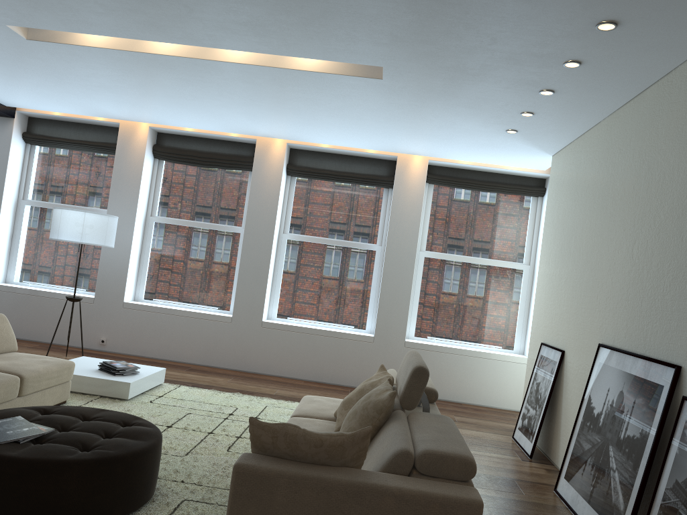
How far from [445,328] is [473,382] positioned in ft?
2.59

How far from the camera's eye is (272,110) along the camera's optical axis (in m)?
6.19

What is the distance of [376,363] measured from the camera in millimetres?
7534

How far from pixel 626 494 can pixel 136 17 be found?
4.40 metres

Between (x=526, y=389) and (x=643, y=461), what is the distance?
103 inches

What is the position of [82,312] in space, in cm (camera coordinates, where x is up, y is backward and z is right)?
(-72, -778, -342)

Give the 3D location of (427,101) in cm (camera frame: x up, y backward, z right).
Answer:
(137, -521, 74)

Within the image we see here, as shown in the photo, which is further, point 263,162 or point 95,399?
point 263,162

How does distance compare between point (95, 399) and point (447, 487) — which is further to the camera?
point (95, 399)

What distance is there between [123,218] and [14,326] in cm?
203

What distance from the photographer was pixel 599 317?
458 cm

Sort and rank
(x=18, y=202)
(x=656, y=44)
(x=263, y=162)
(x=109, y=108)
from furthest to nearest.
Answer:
1. (x=18, y=202)
2. (x=263, y=162)
3. (x=109, y=108)
4. (x=656, y=44)

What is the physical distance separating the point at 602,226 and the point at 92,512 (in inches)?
160

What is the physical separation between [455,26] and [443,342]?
16.1ft

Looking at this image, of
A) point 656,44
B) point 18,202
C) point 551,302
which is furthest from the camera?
point 18,202

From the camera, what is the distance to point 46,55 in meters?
5.36

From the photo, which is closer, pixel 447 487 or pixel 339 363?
pixel 447 487

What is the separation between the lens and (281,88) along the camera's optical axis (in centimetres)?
539

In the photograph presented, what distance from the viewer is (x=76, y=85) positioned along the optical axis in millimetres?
6234

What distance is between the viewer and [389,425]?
3048 mm

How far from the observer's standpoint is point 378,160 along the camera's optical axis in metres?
7.92

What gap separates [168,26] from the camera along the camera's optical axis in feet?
14.0

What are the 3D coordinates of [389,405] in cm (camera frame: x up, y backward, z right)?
(-78, -312, 24)
